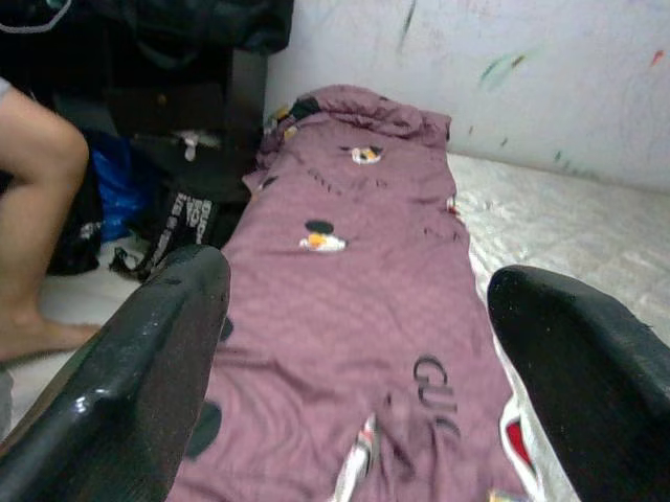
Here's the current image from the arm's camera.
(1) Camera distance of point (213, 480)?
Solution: about 371 mm
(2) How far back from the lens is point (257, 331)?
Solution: about 551 mm
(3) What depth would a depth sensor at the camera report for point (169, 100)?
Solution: about 1036 mm
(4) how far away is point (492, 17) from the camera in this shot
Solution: about 1247 mm
